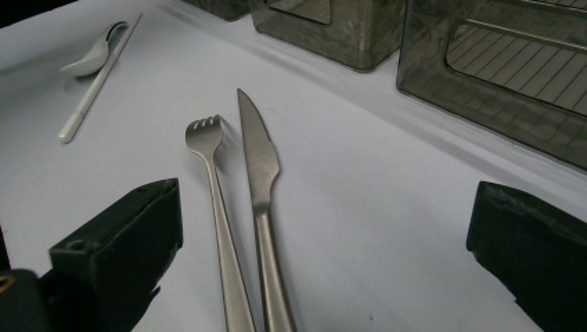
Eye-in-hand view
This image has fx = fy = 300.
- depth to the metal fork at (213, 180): 19cm
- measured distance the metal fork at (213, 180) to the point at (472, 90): 17cm
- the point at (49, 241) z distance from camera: 18cm
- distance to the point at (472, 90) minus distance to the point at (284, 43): -11cm
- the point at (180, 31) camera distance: 34cm
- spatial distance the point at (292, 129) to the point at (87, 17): 40cm
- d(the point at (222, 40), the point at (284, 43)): 7cm
